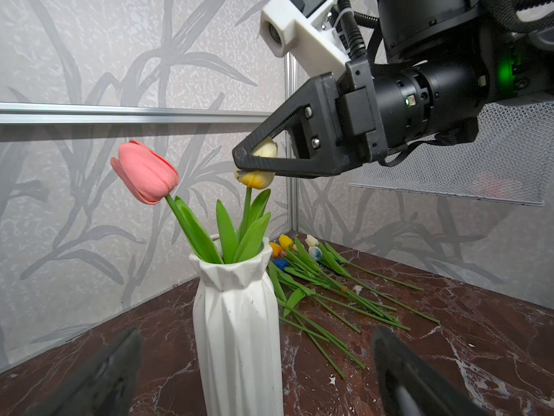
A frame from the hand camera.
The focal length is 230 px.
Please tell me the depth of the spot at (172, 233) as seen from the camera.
About 587 millimeters
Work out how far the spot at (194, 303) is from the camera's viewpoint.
About 200 millimeters
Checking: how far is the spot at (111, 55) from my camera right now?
About 438 millimeters
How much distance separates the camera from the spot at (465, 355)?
About 396 millimeters
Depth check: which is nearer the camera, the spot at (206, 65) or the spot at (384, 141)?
The spot at (384, 141)
